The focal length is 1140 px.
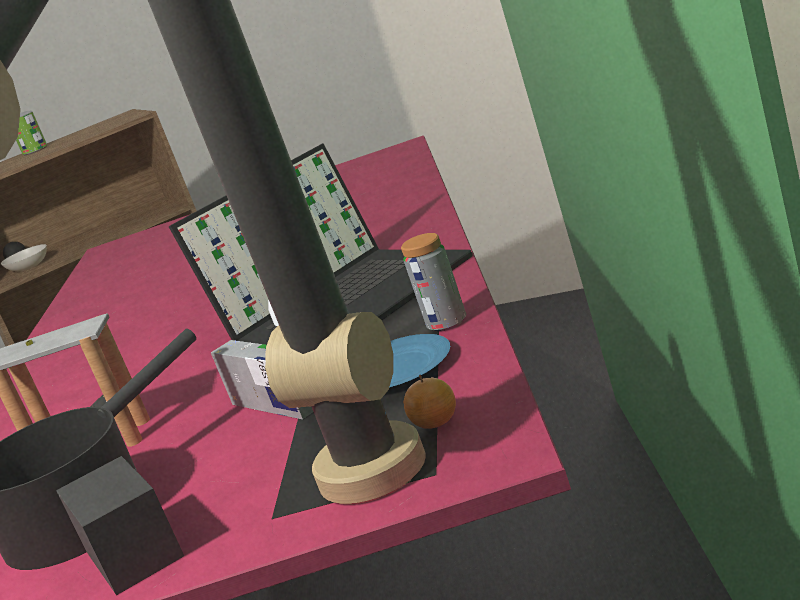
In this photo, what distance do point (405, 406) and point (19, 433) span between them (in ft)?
1.759

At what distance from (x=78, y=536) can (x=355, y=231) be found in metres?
0.862

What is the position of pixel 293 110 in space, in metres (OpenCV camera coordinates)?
(-0.379, -0.674, 4.040)

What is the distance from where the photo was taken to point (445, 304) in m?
1.648

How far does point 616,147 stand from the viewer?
6.279 ft

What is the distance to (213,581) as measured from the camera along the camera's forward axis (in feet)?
4.047

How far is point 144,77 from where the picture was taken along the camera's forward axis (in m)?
4.144

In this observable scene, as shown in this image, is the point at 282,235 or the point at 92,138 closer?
the point at 282,235

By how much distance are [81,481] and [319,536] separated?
0.312 metres

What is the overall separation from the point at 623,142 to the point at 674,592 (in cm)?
104.0

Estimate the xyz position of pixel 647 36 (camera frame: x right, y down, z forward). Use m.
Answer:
(0.315, -0.335, 1.445)

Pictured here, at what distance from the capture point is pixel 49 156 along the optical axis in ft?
10.060

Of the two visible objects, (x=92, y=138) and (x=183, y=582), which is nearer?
(x=183, y=582)

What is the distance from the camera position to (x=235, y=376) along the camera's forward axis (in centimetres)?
162.0

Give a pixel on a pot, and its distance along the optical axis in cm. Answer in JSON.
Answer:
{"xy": [50, 446], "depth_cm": 154.0}

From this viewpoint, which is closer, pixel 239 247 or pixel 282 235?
pixel 282 235

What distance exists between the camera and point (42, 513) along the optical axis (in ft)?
4.463

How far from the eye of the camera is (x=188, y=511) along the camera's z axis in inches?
55.24
